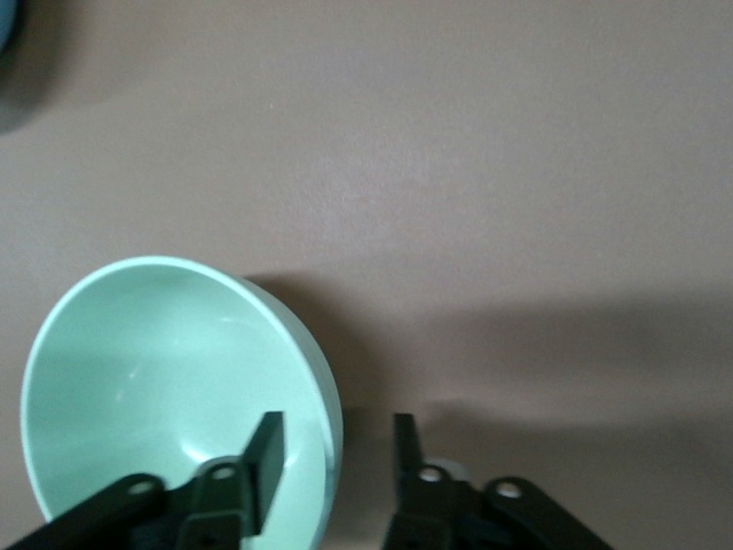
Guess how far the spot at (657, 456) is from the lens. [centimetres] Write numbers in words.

sixteen centimetres

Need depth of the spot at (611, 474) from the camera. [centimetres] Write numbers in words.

seventeen centimetres

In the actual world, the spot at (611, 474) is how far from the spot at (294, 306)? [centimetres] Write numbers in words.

fourteen centimetres

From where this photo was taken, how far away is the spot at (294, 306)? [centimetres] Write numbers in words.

twenty centimetres

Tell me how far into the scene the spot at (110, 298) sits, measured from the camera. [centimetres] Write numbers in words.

seventeen centimetres

